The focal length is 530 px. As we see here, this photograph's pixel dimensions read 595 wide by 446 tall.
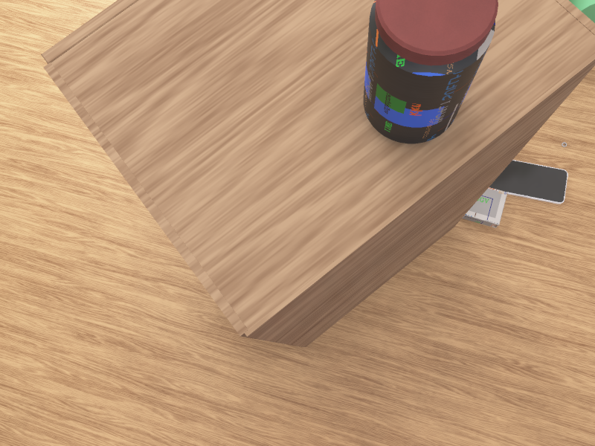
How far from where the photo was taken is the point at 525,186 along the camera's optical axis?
1096 mm

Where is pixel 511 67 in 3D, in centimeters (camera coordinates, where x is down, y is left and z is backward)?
(-13.4, -18.4, -45.3)

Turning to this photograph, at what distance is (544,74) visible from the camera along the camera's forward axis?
44.9 centimetres

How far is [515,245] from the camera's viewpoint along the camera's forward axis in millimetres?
1077

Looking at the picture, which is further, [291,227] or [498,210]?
[498,210]

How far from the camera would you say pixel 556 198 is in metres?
1.08

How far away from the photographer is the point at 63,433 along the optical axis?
106.2cm

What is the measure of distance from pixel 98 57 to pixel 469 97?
0.34 metres

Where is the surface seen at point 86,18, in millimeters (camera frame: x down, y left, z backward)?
(-505, 520, -1299)

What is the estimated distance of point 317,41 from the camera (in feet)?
1.56

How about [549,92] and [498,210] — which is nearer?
[549,92]

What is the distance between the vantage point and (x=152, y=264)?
113.3cm

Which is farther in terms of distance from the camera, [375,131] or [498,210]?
[498,210]

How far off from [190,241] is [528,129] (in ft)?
1.20

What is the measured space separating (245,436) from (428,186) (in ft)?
2.55

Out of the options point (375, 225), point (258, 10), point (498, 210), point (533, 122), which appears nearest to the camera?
point (375, 225)

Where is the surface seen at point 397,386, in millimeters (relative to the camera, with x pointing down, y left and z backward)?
(321, -196, -1030)

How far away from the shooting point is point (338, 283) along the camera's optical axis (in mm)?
535

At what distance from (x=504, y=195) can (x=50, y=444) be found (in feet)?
3.44

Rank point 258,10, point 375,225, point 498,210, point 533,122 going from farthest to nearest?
point 498,210 > point 533,122 > point 258,10 > point 375,225

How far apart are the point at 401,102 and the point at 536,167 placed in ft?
2.78

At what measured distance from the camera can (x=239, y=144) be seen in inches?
18.01

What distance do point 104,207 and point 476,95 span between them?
93.2 cm
